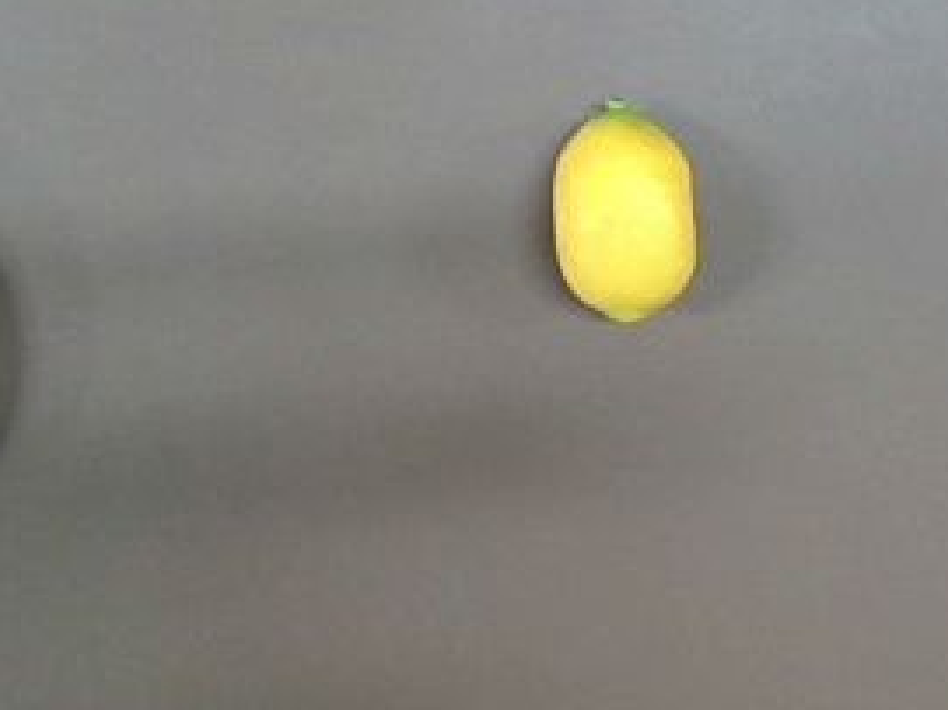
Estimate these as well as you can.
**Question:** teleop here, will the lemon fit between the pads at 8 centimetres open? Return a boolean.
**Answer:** True

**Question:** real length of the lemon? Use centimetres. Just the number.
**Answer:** 9.1

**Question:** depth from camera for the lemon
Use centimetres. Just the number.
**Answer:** 54.9

